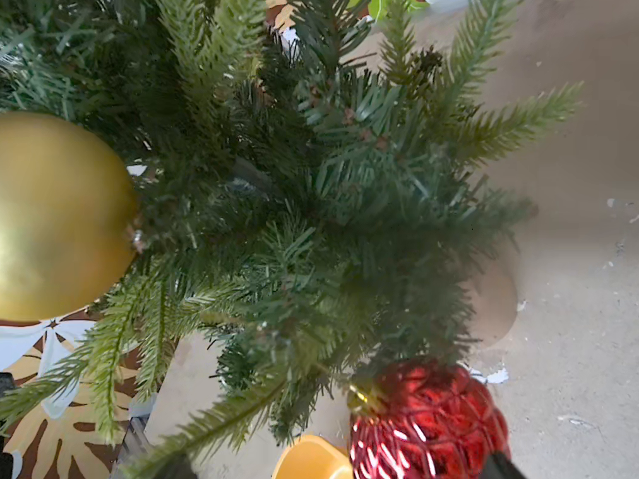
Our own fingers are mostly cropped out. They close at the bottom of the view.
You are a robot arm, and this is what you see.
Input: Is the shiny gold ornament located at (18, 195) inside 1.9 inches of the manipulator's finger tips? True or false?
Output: False
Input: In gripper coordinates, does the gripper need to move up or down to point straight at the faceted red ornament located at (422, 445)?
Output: Down
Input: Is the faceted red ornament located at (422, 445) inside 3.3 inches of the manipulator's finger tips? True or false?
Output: True
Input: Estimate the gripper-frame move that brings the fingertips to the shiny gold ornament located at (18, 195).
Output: Left by 3.3 inches / up by 1.9 inches / forward by 1.6 inches
